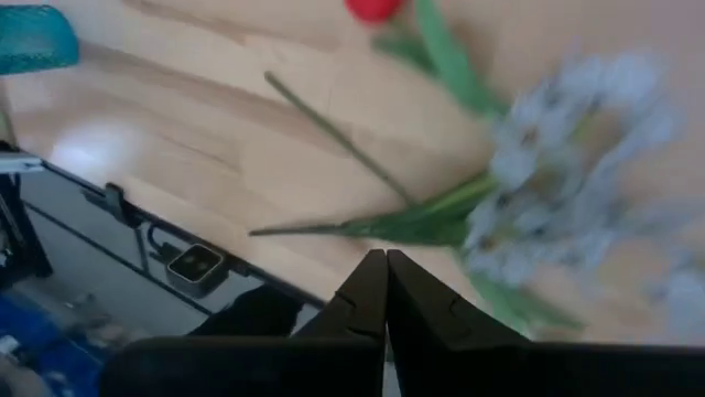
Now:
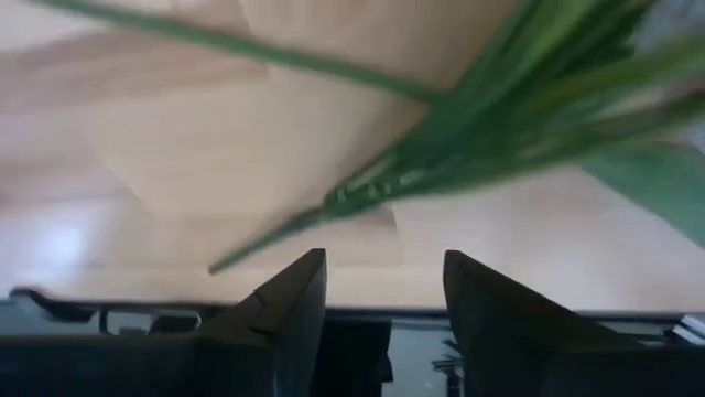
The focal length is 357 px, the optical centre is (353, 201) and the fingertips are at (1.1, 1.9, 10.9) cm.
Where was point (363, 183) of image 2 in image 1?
[364, 224]
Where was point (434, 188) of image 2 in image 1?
[395, 240]
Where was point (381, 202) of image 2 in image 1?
[368, 236]
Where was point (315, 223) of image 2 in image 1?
[330, 233]
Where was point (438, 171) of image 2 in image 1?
[396, 233]
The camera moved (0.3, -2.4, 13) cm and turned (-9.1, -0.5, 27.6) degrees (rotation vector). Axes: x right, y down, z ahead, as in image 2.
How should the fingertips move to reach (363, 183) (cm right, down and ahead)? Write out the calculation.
In image 1: (364, 224)
Lens distortion: small
Corrected for the turn = (364, 224) rotated by (9.1, 0.5, -27.6) degrees = (363, 161)
Shift in y = 161 - 183 = -22 px
Pixels from centre = 161 - 201 = -40 px
Depth = (focal length * move down - pixels from centre * move ahead) / shift = (357 * (-2.4) - (-40) * 13) / (-22) = (-856.8 - (-520)) / (-22) = -336.8 / (-22) = 15.3 cm
Right of the camera = (x - centre x) * depth / focal length = (363 - 353) * 15.3 / 357 = 0.4 cm
Down from the camera = (y - centre y) * depth / focal length = (183 - 201) * 15.3 / 357 = -0.8 cm
From the fingertips = (right, down, depth) - fingertips = (0.4, -0.8, 15.3) - (1.1, 1.9, 10.9) = (-0.7, -2.7, 4.4) cm
Would closing now pinch that exact spot? no
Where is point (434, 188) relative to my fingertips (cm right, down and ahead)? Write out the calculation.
In image 1: (395, 240)
Lens distortion: small
Corrected for the turn = (395, 240) rotated by (9.1, 0.5, -27.6) degrees = (398, 161)
Shift in x = 398 - 434 = -36 px
Pixels from centre = 398 - 353 = 45 px
Depth = (focal length * move right - pixels from centre * move ahead) / shift = (357 * 0.3 - 45 * 13) / (-36) = (107.1 - 585) / (-36) = -477.9 / (-36) = 13.3 cm
Right of the camera = (x - centre x) * depth / focal length = (434 - 353) * 13.3 / 357 = 3.0 cm
Down from the camera = (y - centre y) * depth / focal length = (188 - 201) * 13.3 / 357 = -0.5 cm
From the fingertips = (right, down, depth) - fingertips = (3.0, -0.5, 13.3) - (1.1, 1.9, 10.9) = (1.9, -2.4, 2.4) cm
Would closing now pinch that exact spot? no
